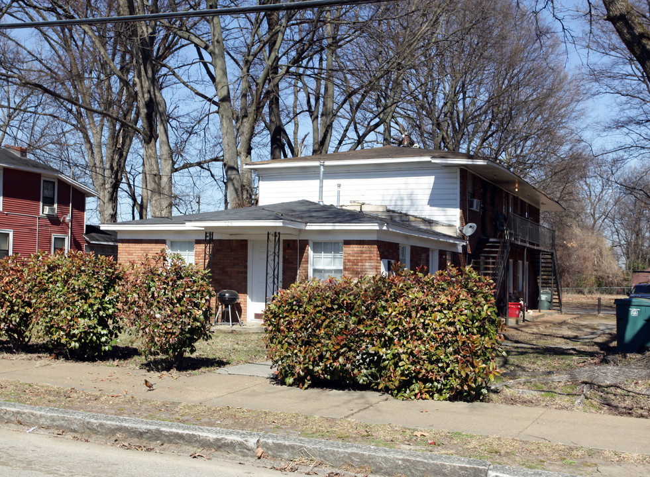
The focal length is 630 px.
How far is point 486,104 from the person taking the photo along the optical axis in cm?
3244

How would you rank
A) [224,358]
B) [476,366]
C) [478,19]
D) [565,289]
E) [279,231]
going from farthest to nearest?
[565,289] > [478,19] > [279,231] > [224,358] > [476,366]

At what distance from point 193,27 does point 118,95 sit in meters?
10.5

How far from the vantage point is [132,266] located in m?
9.94

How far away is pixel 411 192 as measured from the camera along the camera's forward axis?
69.9ft

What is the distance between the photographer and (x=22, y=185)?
3027 cm

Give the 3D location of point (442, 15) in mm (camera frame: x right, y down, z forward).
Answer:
(4682, -8851, 24953)

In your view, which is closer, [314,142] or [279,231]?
[279,231]

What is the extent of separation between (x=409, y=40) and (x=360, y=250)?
1154 cm

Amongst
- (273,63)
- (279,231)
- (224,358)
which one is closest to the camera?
(224,358)

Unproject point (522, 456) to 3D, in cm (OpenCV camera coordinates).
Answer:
(175, 193, 556)

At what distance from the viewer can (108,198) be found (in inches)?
1359

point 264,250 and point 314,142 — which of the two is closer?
point 264,250

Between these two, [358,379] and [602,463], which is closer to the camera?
[602,463]

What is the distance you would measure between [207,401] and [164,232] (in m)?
12.0

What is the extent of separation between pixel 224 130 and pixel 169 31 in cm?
392

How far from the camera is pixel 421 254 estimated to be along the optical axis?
19.0m

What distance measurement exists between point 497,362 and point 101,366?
22.6 feet

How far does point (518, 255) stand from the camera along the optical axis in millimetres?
27812

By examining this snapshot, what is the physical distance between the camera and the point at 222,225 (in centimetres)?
1633

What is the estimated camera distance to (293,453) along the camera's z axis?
5.84 metres

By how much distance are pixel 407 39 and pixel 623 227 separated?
1862 inches

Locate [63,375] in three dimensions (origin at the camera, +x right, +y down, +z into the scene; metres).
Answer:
(-3.92, 2.05, 9.42)
